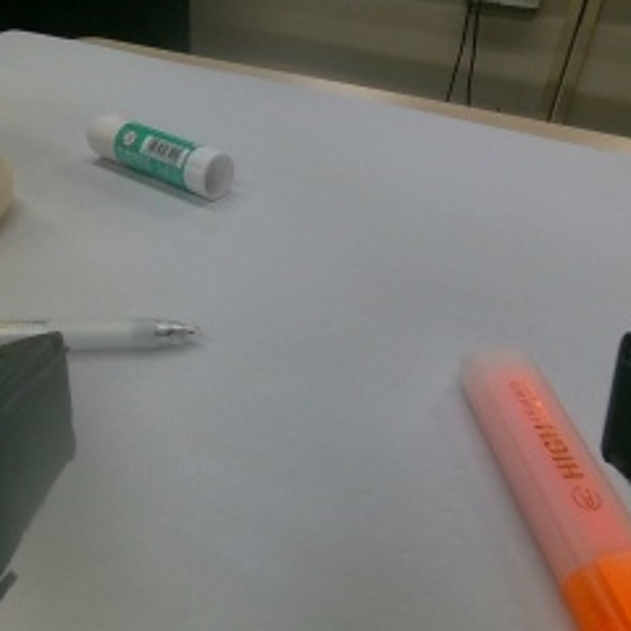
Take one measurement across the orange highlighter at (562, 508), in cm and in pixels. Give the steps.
Actual span ≈ 2.2 cm
Opposite edges: (533, 527), (603, 482)
Span in pixels = √((603 - 533)² + (527 - 482)²) = 83 px
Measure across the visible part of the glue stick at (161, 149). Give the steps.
Actual span ≈ 2.3 cm
Opposite edges: (152, 174), (167, 134)
Span in pixels = √((167 - 152)² + (174 - 134)²) = 43 px
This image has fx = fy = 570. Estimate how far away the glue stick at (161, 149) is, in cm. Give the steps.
Depth = focal length × actual span / span in pixels = 570 × 2.3 / 43 = 30.5 cm
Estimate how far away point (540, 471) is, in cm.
15.5
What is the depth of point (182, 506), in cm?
15.8
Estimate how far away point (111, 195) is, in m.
0.310
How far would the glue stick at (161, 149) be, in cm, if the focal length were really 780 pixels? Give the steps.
Depth = focal length × actual span / span in pixels = 780 × 2.3 / 43 = 41.7 cm
